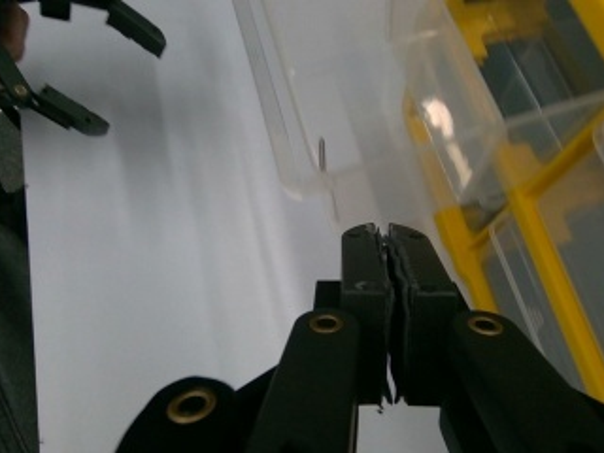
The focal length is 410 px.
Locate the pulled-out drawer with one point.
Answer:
(318, 95)

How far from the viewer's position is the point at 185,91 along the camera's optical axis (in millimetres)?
396

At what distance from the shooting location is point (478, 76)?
156 mm

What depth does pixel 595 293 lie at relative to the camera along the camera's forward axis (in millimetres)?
171

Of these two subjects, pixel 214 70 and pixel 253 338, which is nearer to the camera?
pixel 253 338

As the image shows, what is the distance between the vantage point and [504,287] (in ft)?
0.82

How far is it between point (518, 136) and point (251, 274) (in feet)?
0.76

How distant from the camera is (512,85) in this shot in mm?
232

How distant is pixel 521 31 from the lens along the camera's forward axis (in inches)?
8.95

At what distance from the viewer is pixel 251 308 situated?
320mm

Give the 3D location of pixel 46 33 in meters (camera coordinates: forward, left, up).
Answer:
(0.429, 0.252, 0.192)

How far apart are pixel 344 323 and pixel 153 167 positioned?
1.105 ft

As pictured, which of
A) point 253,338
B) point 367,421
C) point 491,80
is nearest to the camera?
point 491,80

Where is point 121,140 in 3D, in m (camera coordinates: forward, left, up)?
(0.381, 0.160, 0.077)

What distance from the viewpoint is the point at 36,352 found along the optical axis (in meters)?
0.32

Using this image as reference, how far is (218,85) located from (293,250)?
0.586 ft

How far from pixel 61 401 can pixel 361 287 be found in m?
0.32

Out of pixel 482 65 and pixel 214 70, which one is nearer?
pixel 482 65
